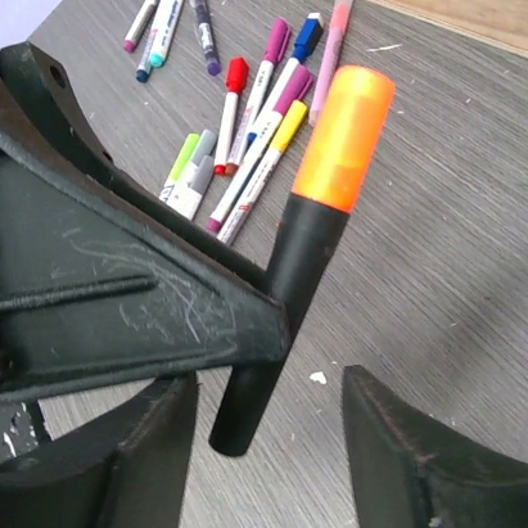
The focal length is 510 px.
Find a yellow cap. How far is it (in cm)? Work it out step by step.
Pixel: (338, 157)
Edges: (321, 202), (371, 70)
Span in pixels = √((371 - 321)² + (202 - 70)²) = 141 px
Real span ≈ 3.2 cm
Depth = focal length × real span / span in pixels = 510 × 3.2 / 141 = 11.6 cm
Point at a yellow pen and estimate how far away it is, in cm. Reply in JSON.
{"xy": [298, 109], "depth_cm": 36.0}
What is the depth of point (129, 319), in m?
0.12
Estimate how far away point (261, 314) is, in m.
0.12
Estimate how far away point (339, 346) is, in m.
0.30
